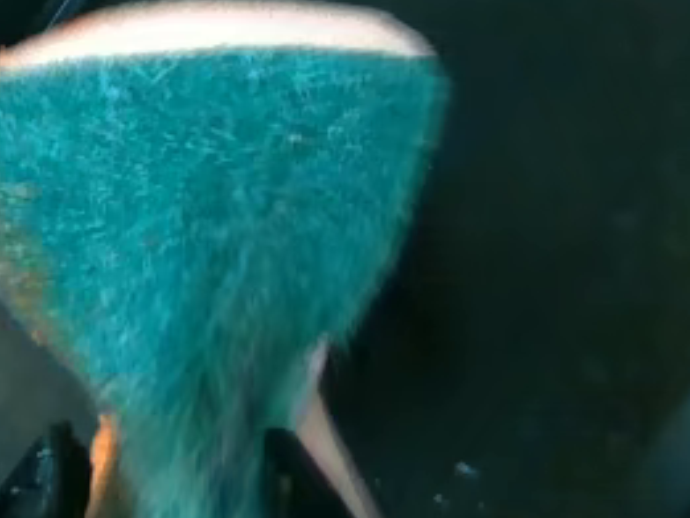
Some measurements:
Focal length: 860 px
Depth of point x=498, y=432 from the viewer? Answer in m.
around 0.195 m
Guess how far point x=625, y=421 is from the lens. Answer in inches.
around 7.7 in
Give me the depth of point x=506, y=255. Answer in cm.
around 19.1 cm
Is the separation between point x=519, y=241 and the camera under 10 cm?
no
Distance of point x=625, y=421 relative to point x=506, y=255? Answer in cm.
around 4.2 cm
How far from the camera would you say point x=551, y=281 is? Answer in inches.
around 7.6 in
